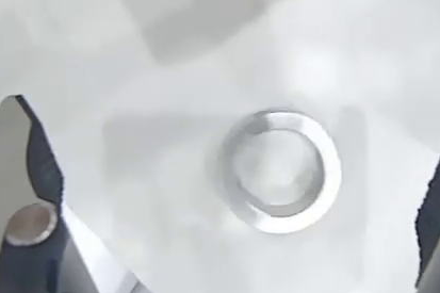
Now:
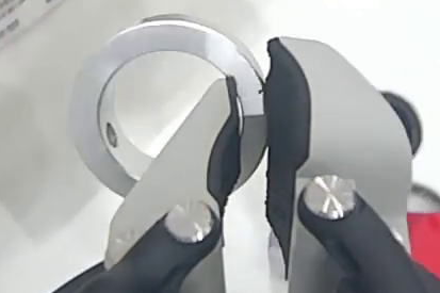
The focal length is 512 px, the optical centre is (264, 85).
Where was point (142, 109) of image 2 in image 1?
out of view
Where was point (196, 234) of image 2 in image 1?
moved
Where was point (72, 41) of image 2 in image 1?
out of view
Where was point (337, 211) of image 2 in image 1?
moved
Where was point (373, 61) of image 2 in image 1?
out of view
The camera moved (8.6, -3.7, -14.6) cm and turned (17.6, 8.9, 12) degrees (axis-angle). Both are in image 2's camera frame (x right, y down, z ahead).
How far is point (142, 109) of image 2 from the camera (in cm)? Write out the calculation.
Match in image 1: out of view, so can't triangulate
Depth by eye: about 37.2 cm
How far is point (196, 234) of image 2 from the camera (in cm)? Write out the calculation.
Match in image 1: it moved, so can't triangulate
Depth by eye: about 8.3 cm
